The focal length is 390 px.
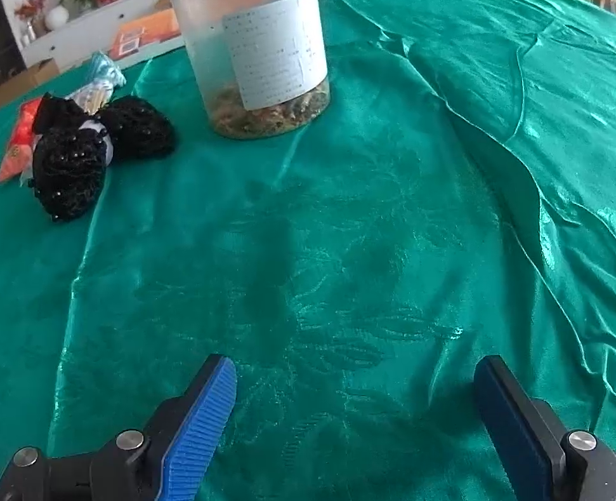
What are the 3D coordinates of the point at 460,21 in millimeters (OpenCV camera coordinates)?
(155, -246, 343)

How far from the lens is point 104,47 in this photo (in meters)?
2.295

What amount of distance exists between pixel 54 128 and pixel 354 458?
0.805 feet

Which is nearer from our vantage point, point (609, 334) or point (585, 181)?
point (609, 334)

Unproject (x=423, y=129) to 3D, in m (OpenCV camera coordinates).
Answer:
(0.064, -0.069, 0.208)

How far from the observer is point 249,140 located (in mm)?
227

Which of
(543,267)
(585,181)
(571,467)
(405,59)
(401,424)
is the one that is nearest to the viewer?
(571,467)

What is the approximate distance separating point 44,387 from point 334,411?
12.7 cm

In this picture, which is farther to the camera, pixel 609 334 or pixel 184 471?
pixel 609 334

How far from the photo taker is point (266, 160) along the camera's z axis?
20.9 centimetres

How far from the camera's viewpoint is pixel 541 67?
9.97 inches

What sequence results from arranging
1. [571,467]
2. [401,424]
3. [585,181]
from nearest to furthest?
1. [571,467]
2. [401,424]
3. [585,181]

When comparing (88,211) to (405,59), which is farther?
(405,59)

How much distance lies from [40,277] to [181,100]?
0.175 metres

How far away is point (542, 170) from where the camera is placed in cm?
17.2

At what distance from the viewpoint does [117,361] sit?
0.140m

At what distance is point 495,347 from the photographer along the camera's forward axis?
0.389 ft

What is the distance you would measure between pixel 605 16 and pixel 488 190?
0.530 m

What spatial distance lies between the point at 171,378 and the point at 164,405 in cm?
4.7

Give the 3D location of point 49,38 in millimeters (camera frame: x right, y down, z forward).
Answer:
(-1965, -1549, 2119)

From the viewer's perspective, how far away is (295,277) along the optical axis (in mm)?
153

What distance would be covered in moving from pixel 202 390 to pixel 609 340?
0.448 feet

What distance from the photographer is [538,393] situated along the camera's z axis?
104 millimetres
